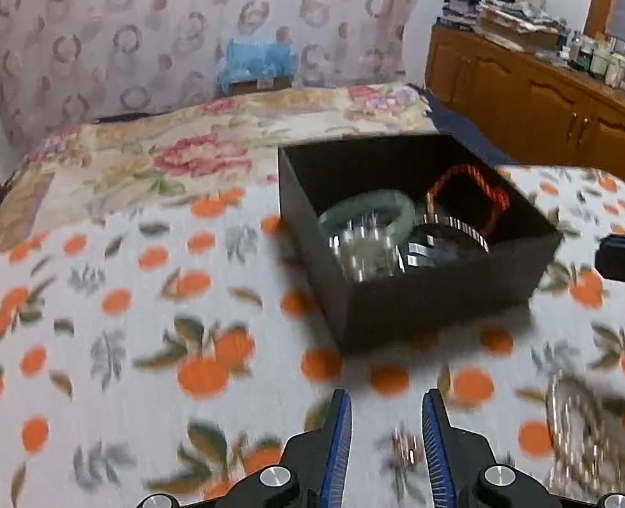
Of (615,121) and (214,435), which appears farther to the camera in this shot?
(615,121)

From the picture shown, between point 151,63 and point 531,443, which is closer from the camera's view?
point 531,443

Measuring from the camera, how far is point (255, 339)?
0.203 metres

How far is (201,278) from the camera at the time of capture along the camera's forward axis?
0.238 m

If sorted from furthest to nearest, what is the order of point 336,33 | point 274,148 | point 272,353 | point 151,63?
point 336,33
point 151,63
point 274,148
point 272,353

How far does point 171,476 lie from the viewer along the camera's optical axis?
14.7 cm

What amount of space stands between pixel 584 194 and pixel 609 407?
254 millimetres

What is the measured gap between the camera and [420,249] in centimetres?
22.8

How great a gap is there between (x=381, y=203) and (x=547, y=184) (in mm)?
207

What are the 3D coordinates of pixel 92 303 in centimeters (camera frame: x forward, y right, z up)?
(22.3, -14.2, -2.6)

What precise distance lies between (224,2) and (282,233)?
1.890 m

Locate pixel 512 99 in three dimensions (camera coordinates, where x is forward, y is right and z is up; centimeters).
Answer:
(151.1, 85.3, 72.8)

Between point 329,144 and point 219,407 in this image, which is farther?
point 329,144

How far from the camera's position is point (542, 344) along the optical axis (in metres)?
0.196

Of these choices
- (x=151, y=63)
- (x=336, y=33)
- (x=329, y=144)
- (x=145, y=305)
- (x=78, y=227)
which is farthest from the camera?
(x=336, y=33)

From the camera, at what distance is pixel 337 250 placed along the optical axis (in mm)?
195

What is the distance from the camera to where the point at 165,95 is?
1.824 metres

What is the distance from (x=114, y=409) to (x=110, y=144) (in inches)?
46.23

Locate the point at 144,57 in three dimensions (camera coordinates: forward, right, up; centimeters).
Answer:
(166.2, -86.9, 98.0)

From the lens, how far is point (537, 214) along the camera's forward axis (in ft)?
0.653

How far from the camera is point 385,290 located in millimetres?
164

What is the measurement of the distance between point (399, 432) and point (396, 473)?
20 millimetres

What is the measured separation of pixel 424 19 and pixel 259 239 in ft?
7.253
